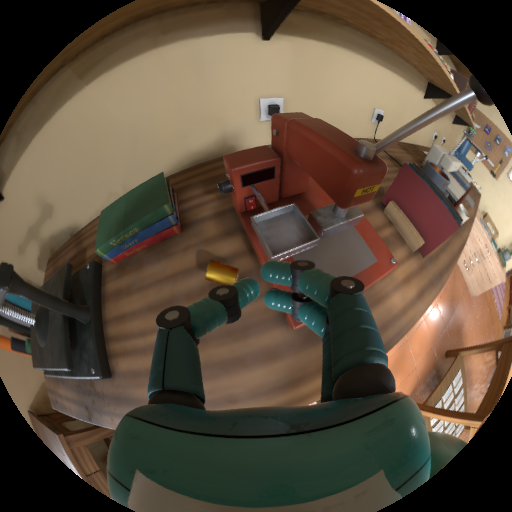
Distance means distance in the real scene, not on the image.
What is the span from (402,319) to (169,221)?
53.1cm

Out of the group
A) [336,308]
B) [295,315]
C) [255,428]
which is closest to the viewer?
[255,428]

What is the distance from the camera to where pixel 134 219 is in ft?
0.94

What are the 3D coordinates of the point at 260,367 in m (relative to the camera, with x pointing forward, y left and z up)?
(0.235, -0.007, -0.180)

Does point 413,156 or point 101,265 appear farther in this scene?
point 413,156

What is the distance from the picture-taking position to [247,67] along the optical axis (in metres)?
0.27

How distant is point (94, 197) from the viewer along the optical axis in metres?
0.39

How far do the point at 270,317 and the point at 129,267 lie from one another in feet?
1.12

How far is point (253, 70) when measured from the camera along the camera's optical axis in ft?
0.92

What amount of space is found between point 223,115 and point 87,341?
2.300ft

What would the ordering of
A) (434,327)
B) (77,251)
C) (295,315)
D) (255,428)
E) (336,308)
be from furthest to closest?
(434,327) > (77,251) > (295,315) > (336,308) > (255,428)

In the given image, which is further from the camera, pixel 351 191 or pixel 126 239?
pixel 126 239

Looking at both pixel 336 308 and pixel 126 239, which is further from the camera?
pixel 126 239

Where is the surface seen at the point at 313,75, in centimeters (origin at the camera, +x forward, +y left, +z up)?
(31.5, -19.3, 60.6)

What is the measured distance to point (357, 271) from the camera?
0.878ft

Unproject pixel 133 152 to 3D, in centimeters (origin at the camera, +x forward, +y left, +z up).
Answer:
(36.1, 37.7, 31.9)

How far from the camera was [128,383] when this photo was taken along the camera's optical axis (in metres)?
0.21

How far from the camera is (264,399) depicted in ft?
0.68

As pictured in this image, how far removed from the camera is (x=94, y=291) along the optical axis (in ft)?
0.90

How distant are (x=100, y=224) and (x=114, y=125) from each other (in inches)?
11.42

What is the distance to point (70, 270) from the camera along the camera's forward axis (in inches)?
9.44

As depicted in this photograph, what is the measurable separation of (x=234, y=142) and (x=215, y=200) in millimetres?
265

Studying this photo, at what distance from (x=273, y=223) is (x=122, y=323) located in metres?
0.37
